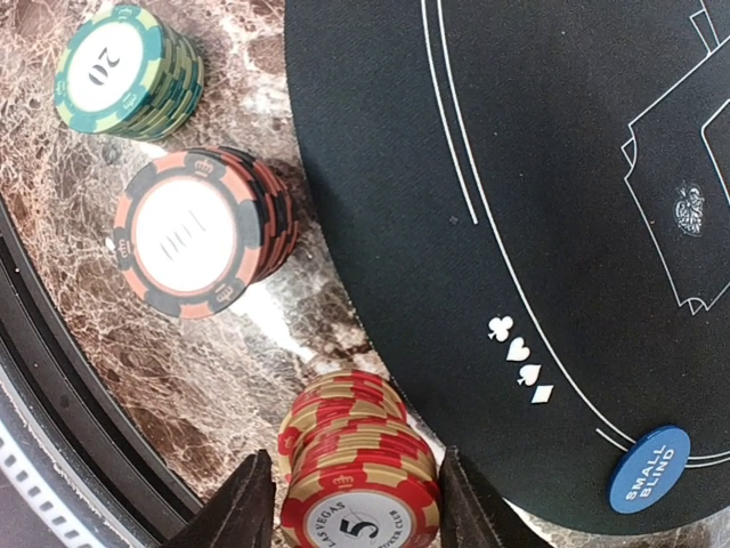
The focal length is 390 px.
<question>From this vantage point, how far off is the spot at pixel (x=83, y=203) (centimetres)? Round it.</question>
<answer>about 12 cm</answer>
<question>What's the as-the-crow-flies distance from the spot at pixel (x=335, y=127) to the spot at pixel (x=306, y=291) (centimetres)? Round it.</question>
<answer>about 5 cm</answer>
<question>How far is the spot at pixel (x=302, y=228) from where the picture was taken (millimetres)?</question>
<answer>about 121 mm</answer>
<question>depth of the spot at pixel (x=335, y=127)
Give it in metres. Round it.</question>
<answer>about 0.11 m</answer>
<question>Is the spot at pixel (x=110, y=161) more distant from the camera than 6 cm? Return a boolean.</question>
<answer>true</answer>
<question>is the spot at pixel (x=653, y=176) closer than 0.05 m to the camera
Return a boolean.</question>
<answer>false</answer>
